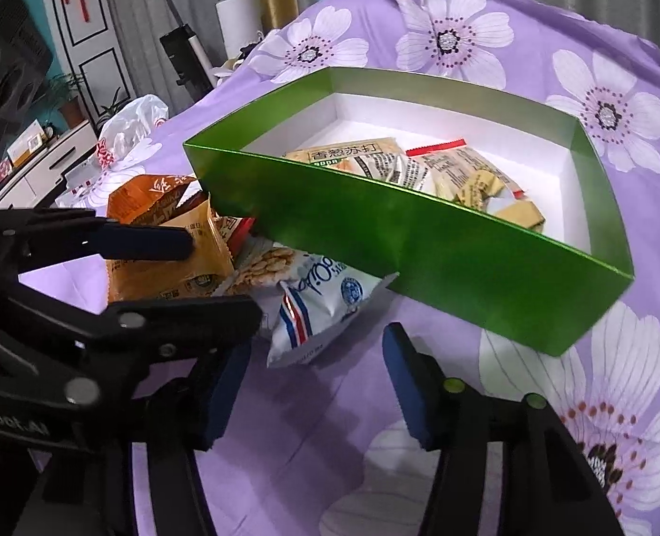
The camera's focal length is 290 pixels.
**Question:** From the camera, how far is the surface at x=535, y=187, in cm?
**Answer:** about 20.9cm

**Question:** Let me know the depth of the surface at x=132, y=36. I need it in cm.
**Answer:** about 116.9cm

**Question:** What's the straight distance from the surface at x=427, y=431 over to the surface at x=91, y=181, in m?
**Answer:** about 0.937m

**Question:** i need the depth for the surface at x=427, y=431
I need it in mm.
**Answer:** about 66mm

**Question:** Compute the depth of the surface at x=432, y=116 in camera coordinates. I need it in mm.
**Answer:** about 252mm

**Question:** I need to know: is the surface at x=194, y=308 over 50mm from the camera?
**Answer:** yes

